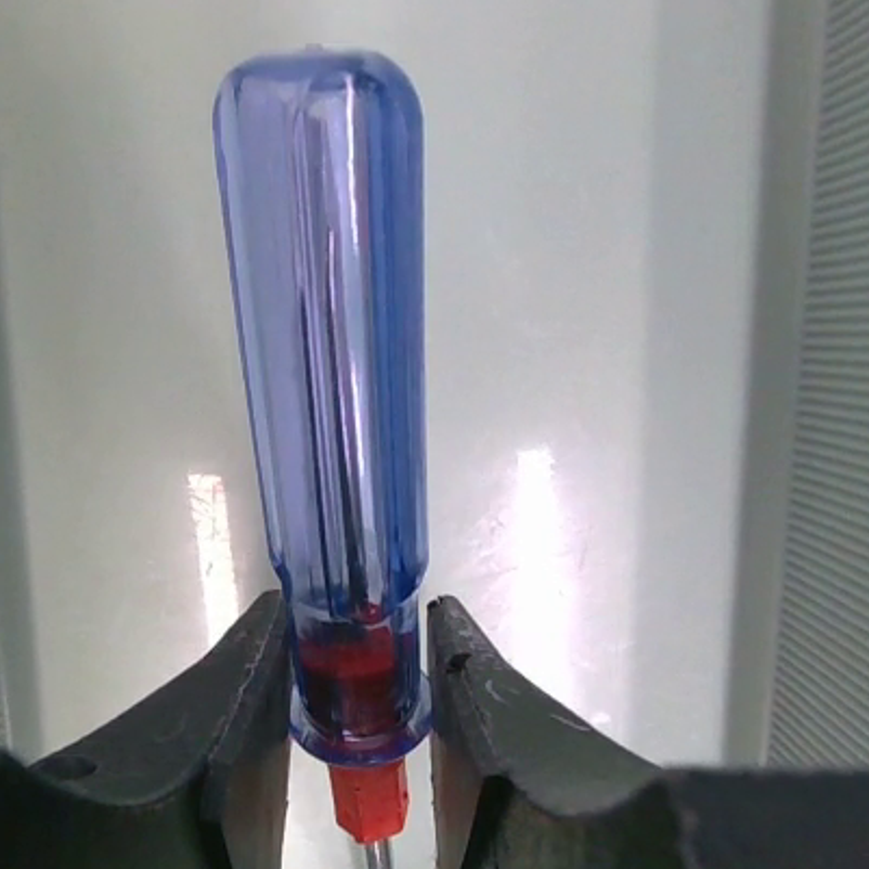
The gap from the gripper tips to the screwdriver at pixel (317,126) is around 3.4in.
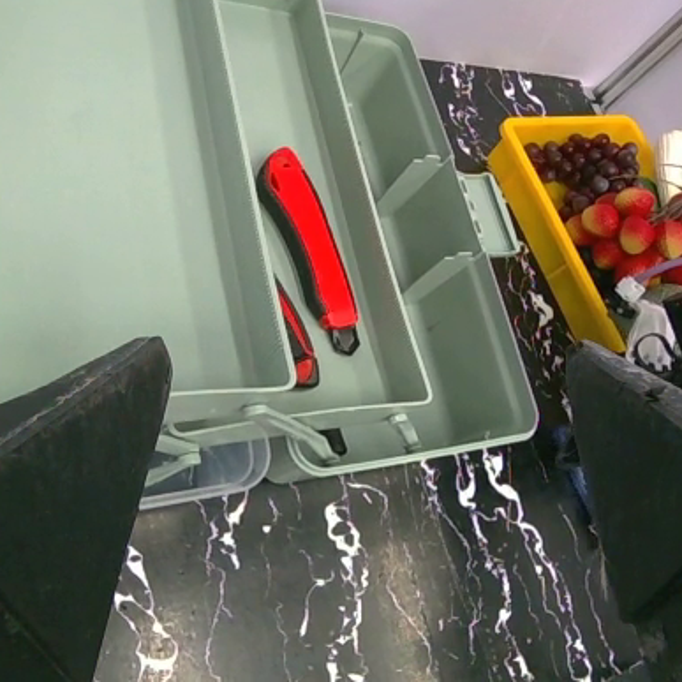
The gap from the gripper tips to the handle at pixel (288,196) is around 14.0in.
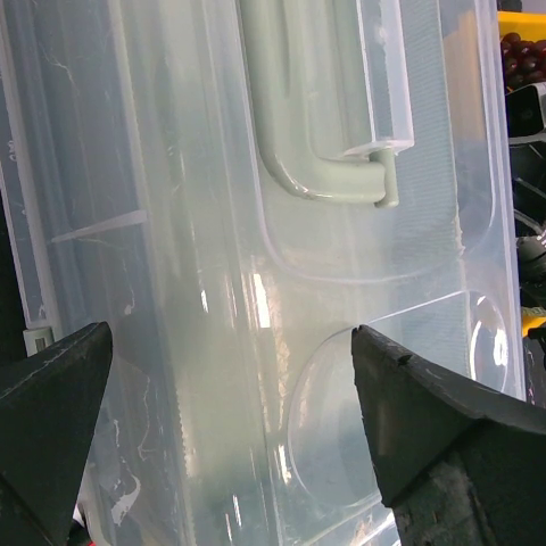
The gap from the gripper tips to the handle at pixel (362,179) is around 2.9in.
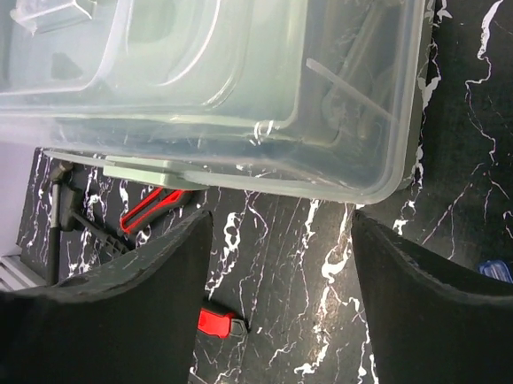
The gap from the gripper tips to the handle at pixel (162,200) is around 13.5in.
